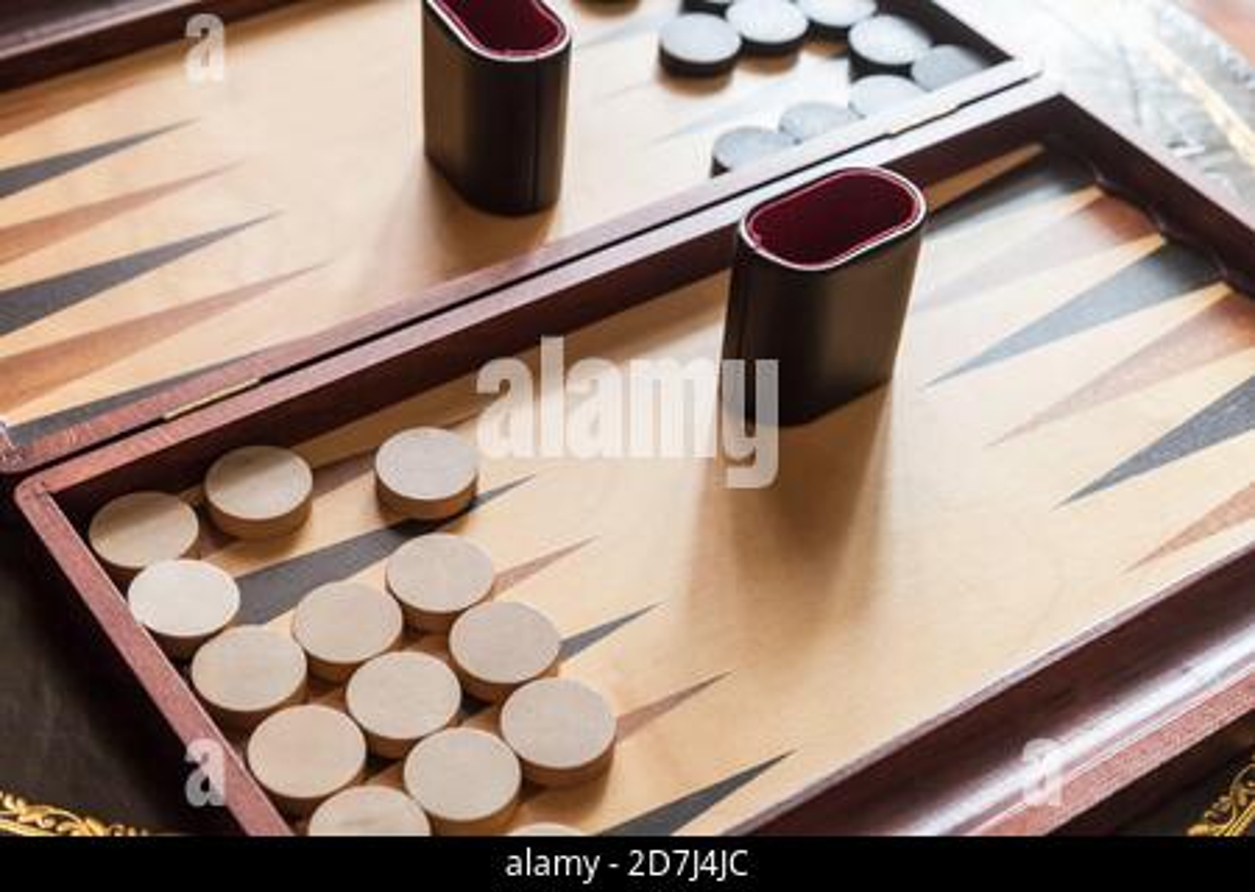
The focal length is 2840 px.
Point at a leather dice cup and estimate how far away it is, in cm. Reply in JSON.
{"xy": [824, 288], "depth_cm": 110.8}
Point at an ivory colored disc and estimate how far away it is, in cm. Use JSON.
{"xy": [369, 815], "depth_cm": 101.6}
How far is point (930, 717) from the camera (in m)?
1.050
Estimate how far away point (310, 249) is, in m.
1.217
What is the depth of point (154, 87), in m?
1.282
